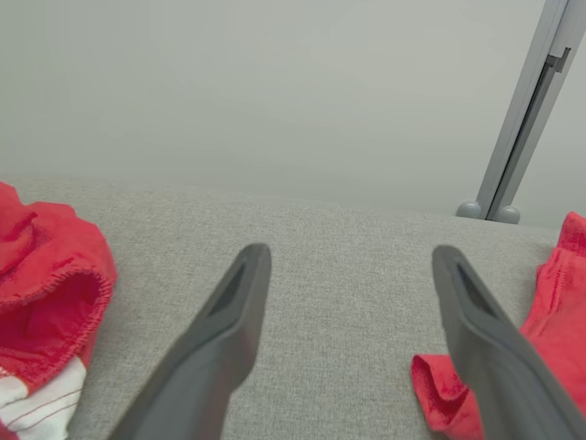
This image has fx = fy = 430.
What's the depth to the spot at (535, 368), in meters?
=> 0.065
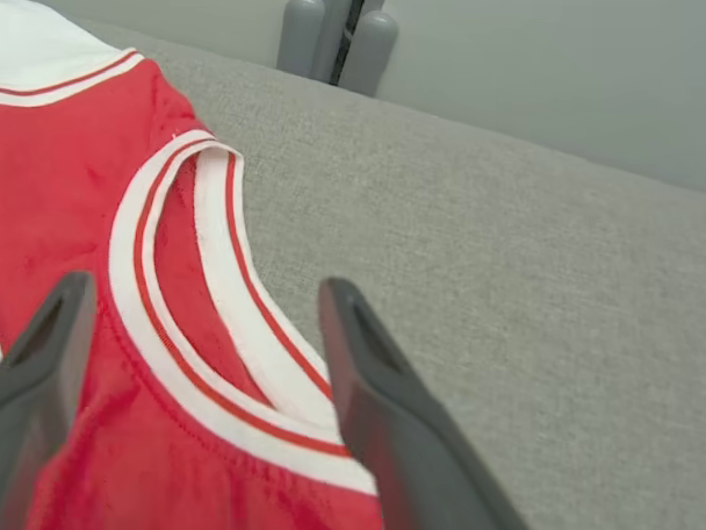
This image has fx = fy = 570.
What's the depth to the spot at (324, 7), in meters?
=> 0.534
